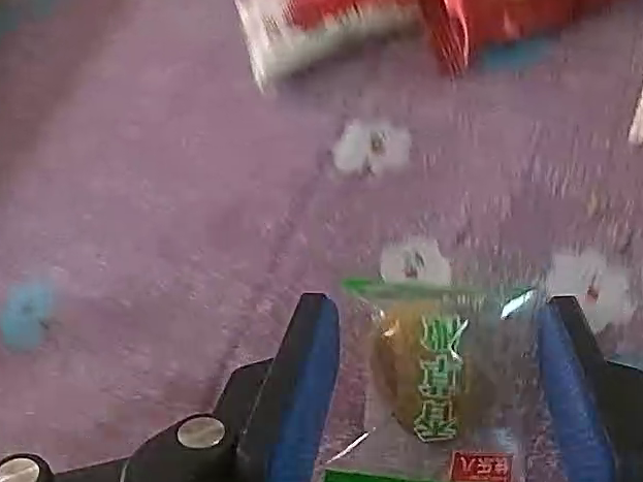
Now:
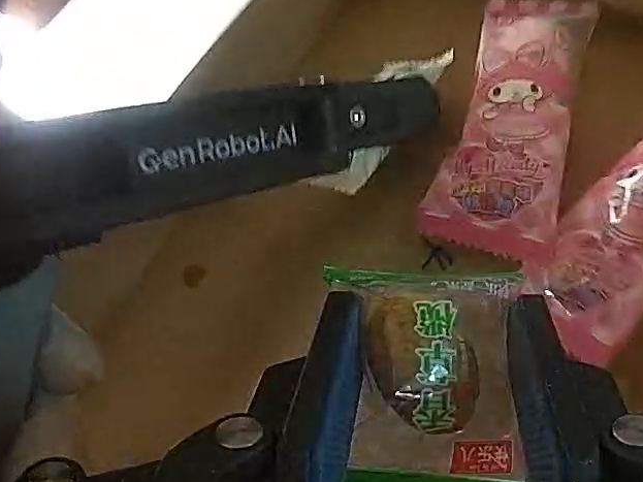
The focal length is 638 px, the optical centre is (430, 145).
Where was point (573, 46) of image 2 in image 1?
out of view
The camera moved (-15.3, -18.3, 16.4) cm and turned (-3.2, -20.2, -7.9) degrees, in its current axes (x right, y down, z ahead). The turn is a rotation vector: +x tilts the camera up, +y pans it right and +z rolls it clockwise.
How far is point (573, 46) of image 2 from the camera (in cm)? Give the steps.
Match in image 1: out of view, so can't triangulate
Depth by eye ≈ 19.9 cm
